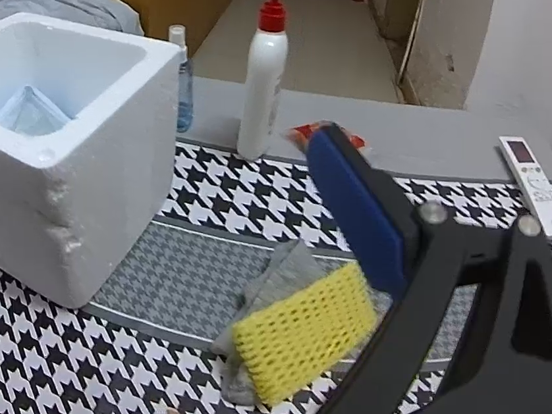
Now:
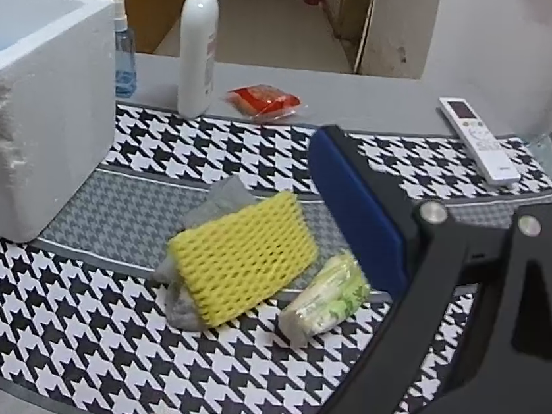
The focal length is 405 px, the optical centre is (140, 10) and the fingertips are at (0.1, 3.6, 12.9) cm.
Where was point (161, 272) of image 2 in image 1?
[218, 344]
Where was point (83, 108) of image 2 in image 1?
[143, 168]
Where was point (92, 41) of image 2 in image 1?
[157, 97]
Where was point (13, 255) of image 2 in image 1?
[63, 321]
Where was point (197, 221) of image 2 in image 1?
[260, 295]
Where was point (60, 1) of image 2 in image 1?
[120, 47]
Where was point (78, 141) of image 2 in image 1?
[135, 203]
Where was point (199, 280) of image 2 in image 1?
[261, 363]
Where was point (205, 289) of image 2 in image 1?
[266, 371]
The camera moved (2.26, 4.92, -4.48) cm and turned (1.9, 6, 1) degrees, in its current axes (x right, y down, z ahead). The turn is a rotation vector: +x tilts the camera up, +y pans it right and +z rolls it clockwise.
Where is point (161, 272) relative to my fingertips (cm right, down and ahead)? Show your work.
In image 1: (218, 344)
Lens distortion: too large to triangulate
Estimated depth ≈ 24.6 cm
Right of the camera ≈ 1.5 cm
Down from the camera ≈ 18.8 cm
Offset = (right, down, depth) - fingertips = (1.5, 18.8, 24.6) - (0.1, 3.6, 12.9) = (1.4, 15.2, 11.7) cm
Between the fingers? no
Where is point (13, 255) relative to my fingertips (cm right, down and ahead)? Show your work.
In image 1: (63, 321)
Lens distortion: too large to triangulate
Estimated depth ≈ 26.2 cm
Right of the camera ≈ -9.9 cm
Down from the camera ≈ 19.1 cm
Offset = (right, down, depth) - fingertips = (-9.9, 19.1, 26.2) - (0.1, 3.6, 12.9) = (-10.0, 15.5, 13.3) cm
Between the fingers? no
